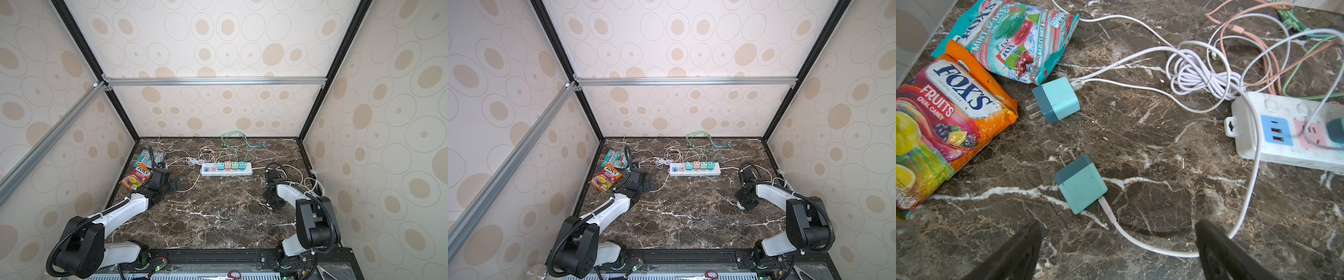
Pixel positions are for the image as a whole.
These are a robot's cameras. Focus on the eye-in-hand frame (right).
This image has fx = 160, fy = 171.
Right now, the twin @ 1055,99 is 152 mm from the gripper tips.
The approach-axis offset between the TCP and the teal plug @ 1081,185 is 62 mm.
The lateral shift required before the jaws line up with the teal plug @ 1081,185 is 35 mm to the left.
